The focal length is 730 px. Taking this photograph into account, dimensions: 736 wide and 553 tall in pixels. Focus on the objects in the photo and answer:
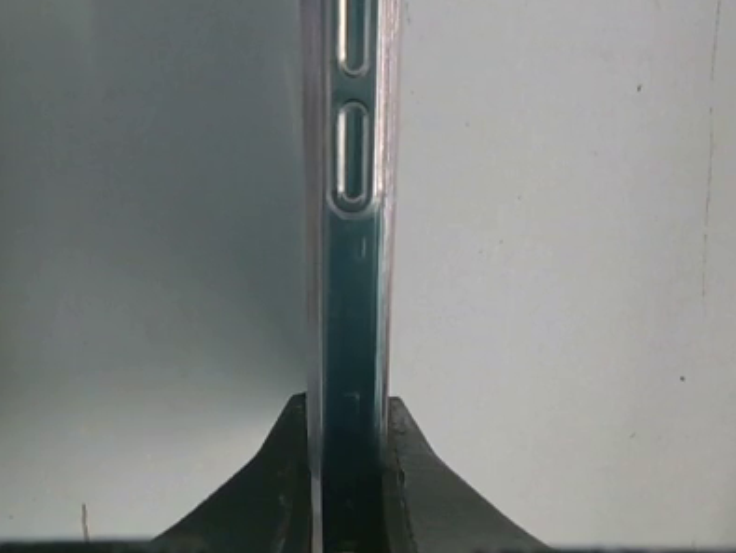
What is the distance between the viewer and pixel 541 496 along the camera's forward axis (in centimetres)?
23.1

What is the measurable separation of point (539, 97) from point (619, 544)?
0.169m

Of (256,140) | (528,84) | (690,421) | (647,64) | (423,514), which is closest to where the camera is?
(423,514)

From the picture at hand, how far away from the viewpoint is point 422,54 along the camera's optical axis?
16.8 cm

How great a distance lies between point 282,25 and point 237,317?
62mm

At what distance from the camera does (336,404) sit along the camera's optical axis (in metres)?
0.095

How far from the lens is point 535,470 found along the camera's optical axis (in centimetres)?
22.6

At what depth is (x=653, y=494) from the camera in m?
0.266

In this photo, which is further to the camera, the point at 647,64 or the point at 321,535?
the point at 647,64

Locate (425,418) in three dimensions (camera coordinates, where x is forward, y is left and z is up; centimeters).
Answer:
(19.7, -1.6, -3.9)

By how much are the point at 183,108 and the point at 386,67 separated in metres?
0.073

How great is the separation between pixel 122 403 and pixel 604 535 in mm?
184

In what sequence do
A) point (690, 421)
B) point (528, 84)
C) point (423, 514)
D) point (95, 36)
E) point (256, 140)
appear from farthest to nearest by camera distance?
point (690, 421), point (528, 84), point (256, 140), point (95, 36), point (423, 514)

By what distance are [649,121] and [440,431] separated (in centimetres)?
10.7

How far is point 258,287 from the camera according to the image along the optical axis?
160 millimetres

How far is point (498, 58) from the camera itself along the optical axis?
0.179 metres

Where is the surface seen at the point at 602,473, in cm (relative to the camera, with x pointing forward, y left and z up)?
(24.5, -8.0, -6.7)

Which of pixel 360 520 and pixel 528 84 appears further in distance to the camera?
pixel 528 84

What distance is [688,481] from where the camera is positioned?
0.905ft

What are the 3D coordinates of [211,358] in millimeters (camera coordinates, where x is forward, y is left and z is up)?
(159, 34, -18)

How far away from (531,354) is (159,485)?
0.110 m

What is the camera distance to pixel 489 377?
0.205 metres

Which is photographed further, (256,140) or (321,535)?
(256,140)
